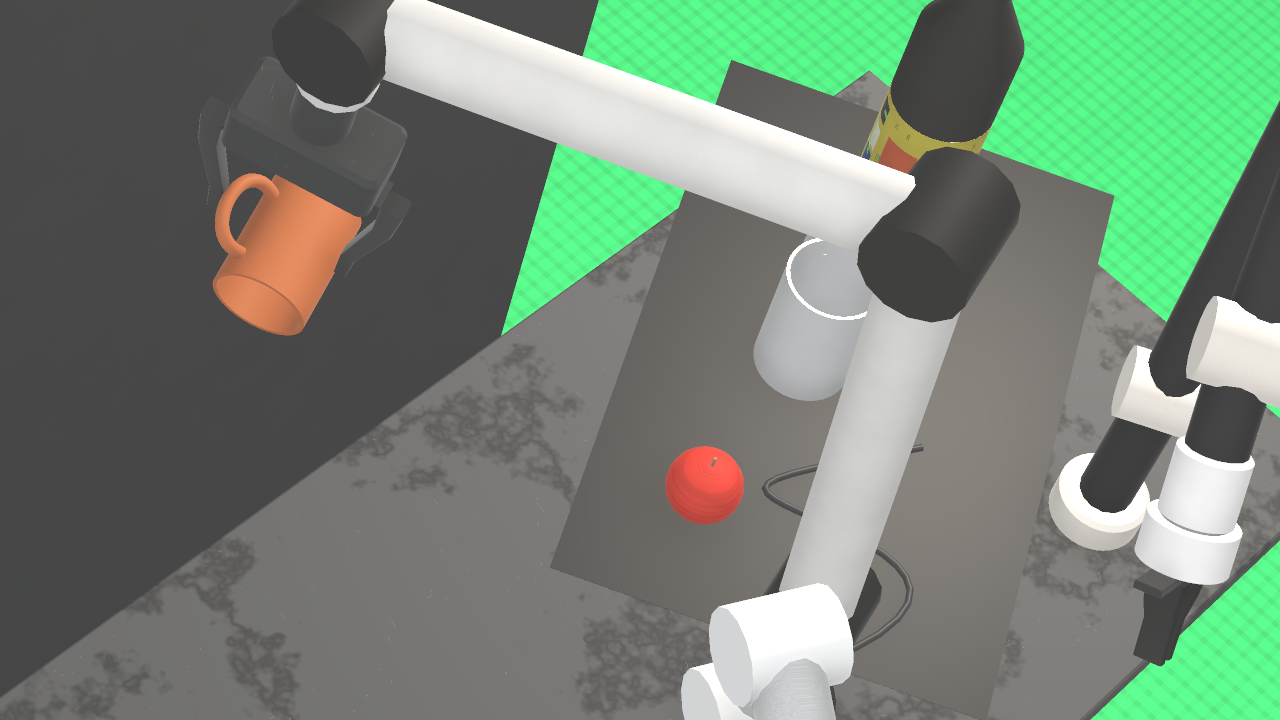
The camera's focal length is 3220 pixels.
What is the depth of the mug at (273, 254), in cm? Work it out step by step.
Physical size ≈ 9.1 cm
Opposite edges: (215, 225), (328, 282)
Size in pixels = √((328 − 215)² + (282 − 225)²) = 127 px
Depth = focal length × physical size / size in pixels = 3220 × 9.1 / 127 = 230.7 cm
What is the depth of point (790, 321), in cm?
251.4
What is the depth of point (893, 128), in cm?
257.9
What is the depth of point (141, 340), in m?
2.788
